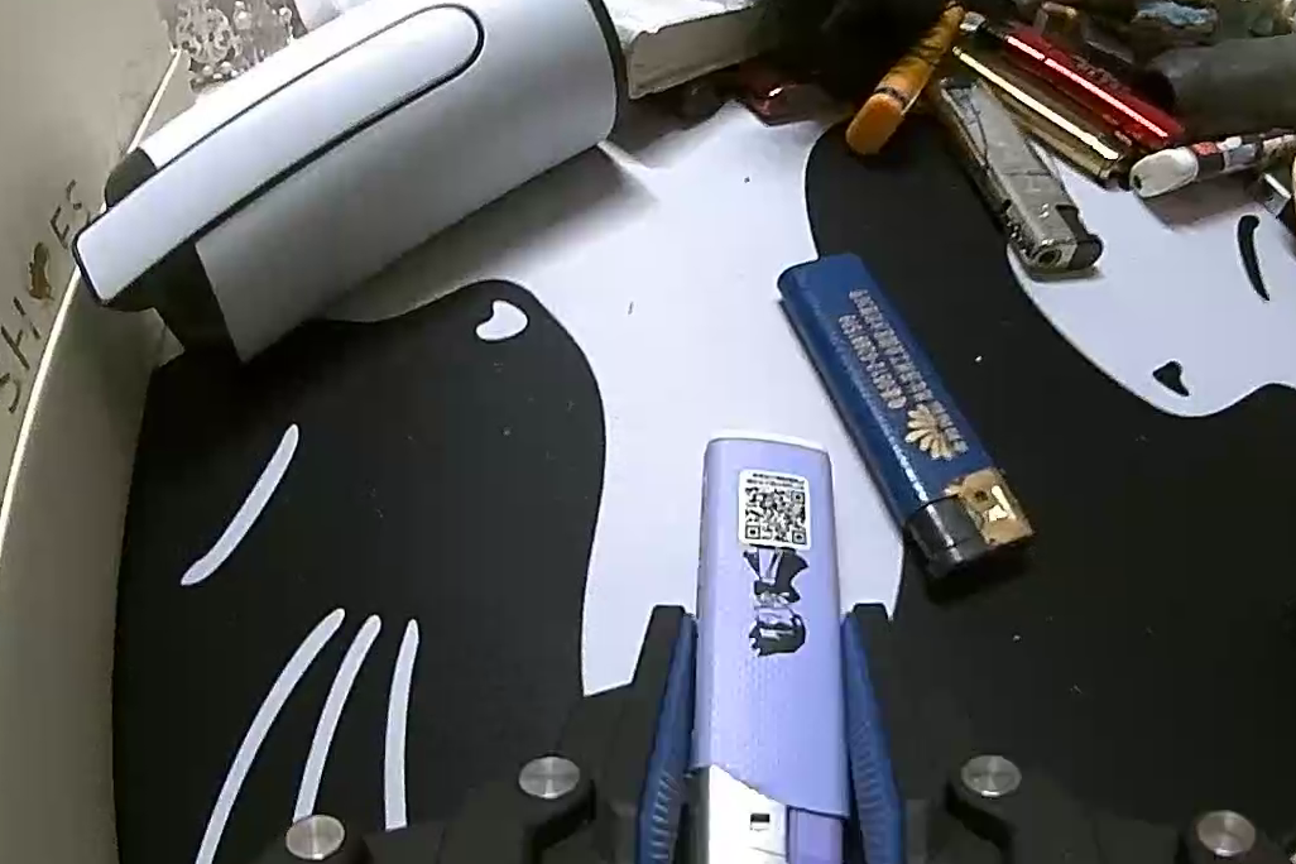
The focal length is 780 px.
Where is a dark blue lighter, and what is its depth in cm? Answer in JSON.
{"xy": [897, 414], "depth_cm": 15.2}
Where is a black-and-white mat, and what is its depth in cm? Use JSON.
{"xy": [392, 478], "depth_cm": 15.2}
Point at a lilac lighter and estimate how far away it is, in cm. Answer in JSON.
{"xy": [771, 617], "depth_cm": 11.8}
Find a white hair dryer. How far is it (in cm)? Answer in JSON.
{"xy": [366, 124], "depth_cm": 14.5}
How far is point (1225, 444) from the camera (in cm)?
16.6
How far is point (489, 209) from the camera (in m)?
0.199
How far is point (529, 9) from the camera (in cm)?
15.8
